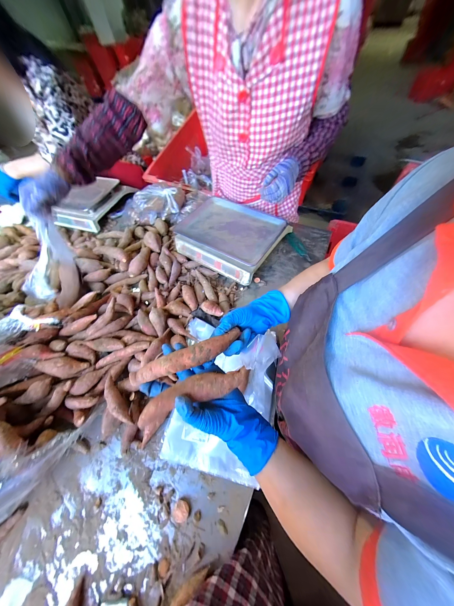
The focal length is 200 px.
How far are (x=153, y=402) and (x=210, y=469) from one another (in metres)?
0.27

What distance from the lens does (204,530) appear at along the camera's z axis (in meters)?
0.37

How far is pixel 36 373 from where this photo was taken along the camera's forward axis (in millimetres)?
478

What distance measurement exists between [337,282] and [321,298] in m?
0.03

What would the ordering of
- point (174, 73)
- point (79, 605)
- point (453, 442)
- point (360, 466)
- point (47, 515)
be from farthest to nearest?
point (174, 73)
point (47, 515)
point (79, 605)
point (360, 466)
point (453, 442)

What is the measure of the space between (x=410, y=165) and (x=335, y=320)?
188.0cm

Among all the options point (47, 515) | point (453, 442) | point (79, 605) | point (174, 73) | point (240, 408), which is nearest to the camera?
point (453, 442)

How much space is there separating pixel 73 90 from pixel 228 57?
29.82 inches

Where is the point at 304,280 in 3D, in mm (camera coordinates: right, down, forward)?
(155, -45, 392)

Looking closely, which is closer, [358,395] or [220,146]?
[358,395]

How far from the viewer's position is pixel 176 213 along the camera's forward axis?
82.6 cm

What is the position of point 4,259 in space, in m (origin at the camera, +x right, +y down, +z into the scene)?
(-0.842, -0.164, 0.739)

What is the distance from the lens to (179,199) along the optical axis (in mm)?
877

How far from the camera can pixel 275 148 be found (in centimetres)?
57.1

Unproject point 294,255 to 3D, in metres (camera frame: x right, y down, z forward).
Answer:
(0.251, -0.178, 0.732)

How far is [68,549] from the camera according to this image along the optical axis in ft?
1.23

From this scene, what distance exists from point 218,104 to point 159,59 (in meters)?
0.16

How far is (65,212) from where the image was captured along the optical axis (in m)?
0.85

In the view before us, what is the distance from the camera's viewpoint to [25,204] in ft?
1.47

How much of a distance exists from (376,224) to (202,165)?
137.4 cm

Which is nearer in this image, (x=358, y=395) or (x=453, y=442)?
(x=453, y=442)

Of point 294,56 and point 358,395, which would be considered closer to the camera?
point 358,395

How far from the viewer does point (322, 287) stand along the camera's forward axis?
0.26 meters
